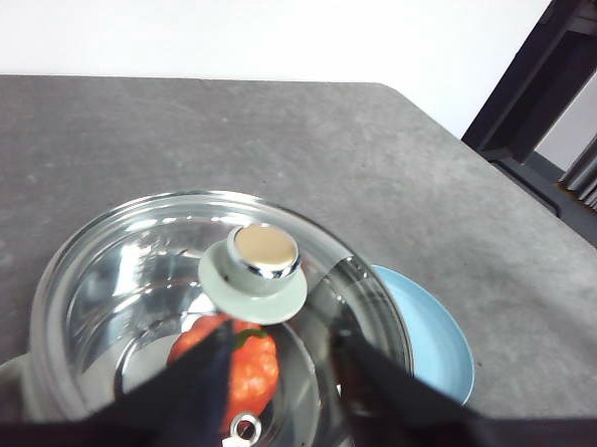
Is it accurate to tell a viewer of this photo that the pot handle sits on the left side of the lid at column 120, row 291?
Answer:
yes
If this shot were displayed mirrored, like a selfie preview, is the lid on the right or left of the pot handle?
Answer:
left
